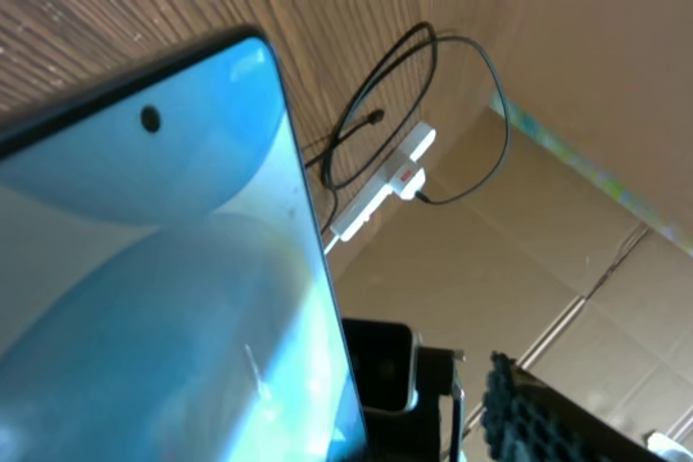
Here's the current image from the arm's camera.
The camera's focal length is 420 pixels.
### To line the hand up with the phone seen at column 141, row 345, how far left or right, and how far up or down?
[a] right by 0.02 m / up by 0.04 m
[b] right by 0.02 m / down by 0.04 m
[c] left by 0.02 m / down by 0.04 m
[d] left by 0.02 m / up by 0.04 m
[d] left by 0.02 m / up by 0.04 m

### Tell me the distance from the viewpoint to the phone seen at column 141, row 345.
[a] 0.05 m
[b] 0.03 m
[a] 0.05 m

